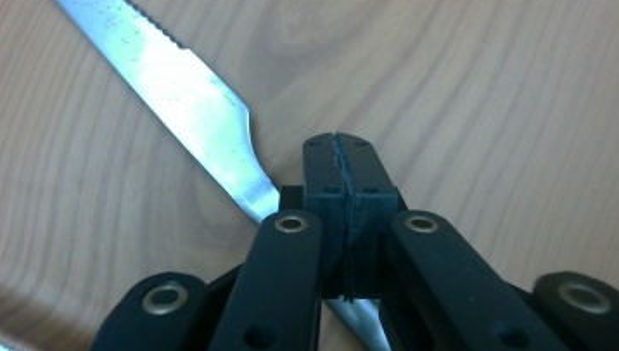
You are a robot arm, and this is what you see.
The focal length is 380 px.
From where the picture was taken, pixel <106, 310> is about 105 mm away.
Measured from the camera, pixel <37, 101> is 111 mm away.
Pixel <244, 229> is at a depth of 109 mm.
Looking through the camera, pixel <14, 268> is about 105 mm away.
